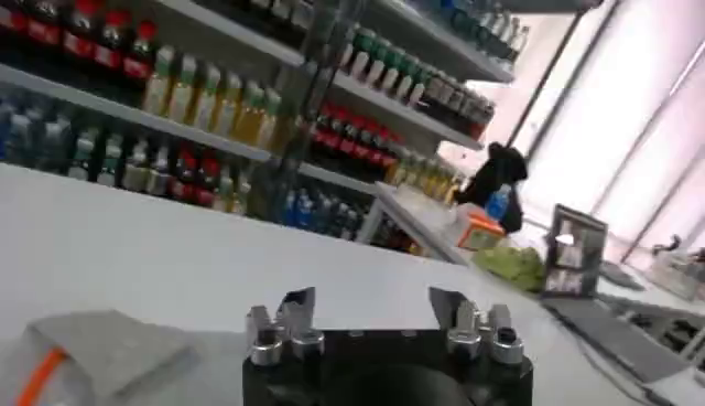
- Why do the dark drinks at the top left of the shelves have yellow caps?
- The caps on those dark drinks are actually red, not yellow.
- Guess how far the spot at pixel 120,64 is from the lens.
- 1.08m
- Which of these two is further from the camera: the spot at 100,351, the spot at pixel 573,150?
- the spot at pixel 573,150
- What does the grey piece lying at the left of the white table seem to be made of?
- Cloth or fabric
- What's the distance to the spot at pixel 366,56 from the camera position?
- 1.39m
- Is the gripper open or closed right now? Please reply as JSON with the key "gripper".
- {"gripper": "open"}
